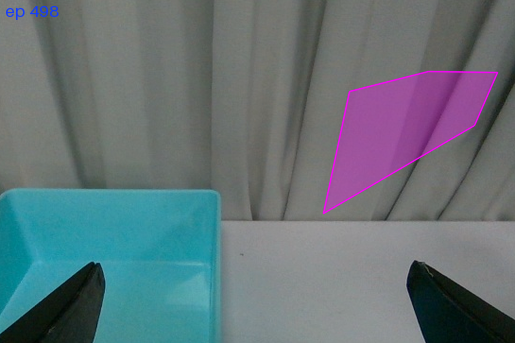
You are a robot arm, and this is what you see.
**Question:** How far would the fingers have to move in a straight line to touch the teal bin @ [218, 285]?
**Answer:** 0.210 m

